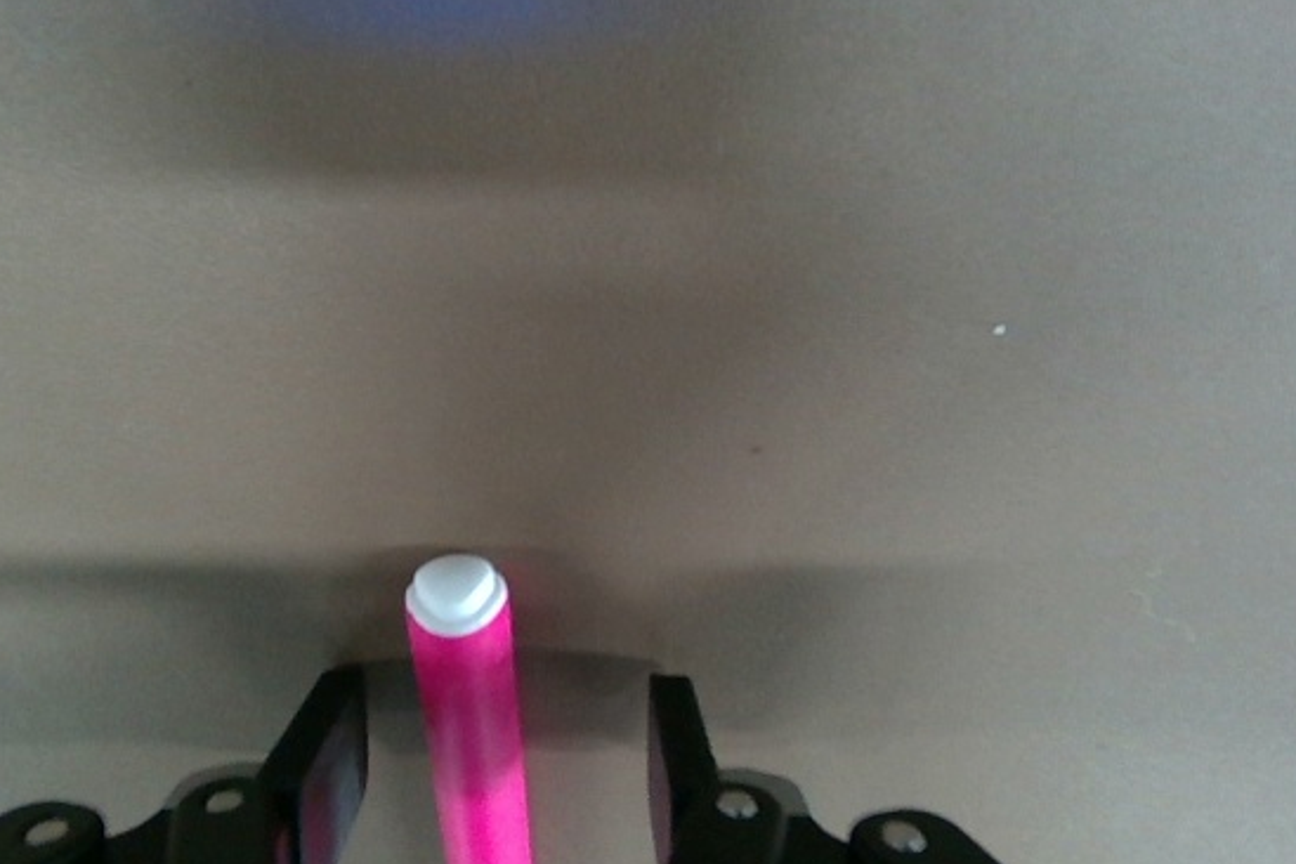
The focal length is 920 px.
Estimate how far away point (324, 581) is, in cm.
14.5
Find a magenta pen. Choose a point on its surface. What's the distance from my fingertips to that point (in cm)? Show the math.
Where the fingertips would meet: pixel (512, 723), depth ≈ 16.4 cm
Magenta pen: pixel (466, 754), depth ≈ 14.7 cm
Forward = object depth - fingertip depth = 14.7 - 16.4 = -1.7 cm
Right of the fingertips ≈ -0.6 cm
Down from the fingertips ≈ -0.1 cm
Straight-line distance = √(forward² + right² + down²) = √((-1.7)² + (-0.6)² + (-0.1)²) = 1.8 cm
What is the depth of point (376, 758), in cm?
16.2
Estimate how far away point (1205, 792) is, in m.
0.177
